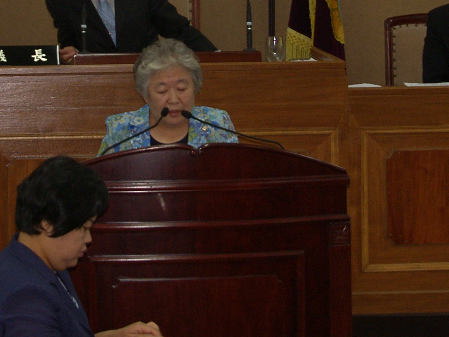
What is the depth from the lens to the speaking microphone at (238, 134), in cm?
688.0
